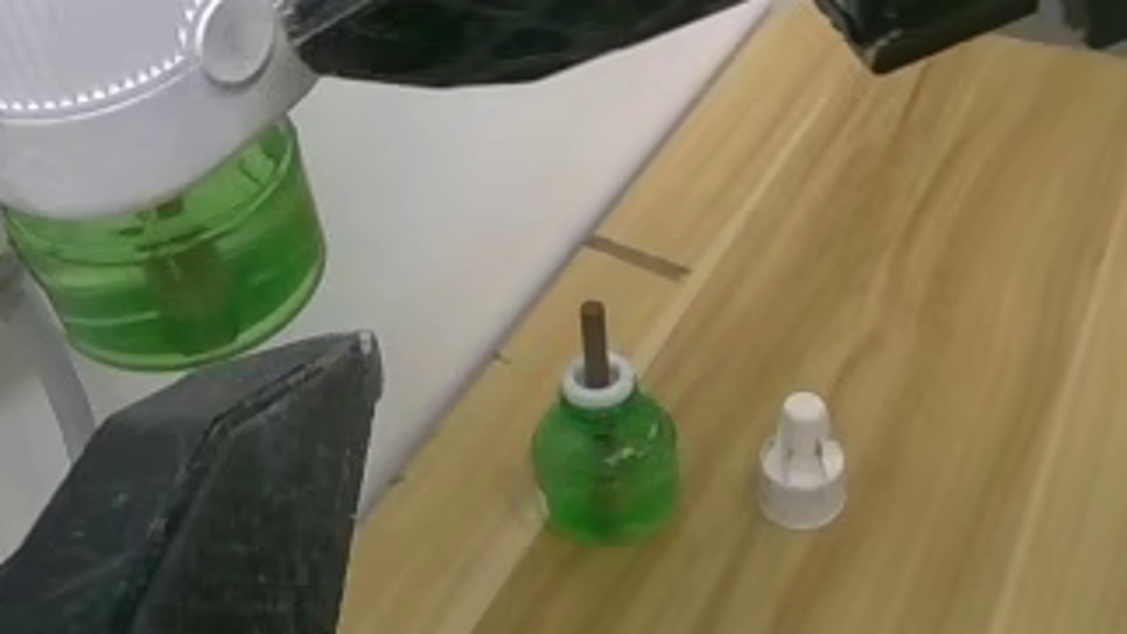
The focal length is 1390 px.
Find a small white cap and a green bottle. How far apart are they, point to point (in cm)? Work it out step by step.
Small white cap: pixel (799, 467), depth ≈ 40.9 cm
Green bottle: pixel (607, 450), depth ≈ 40.3 cm
Offset in the image plane ≈ 5.7 cm
Depth offset = 40.9 - 40.3 = 0.6 cm
Total distance = √(offset in the image plane² + depth offset²) = √(5.7² + 0.6²) = 5.7 cm
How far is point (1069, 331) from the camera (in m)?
0.481
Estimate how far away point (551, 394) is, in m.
0.477
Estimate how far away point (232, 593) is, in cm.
7.5
